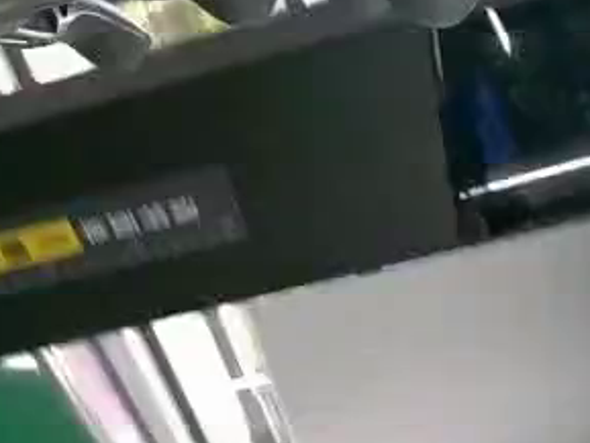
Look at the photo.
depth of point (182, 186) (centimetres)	44
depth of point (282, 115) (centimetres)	42
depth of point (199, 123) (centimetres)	42
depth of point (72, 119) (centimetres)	41
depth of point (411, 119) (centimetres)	42
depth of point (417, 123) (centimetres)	43
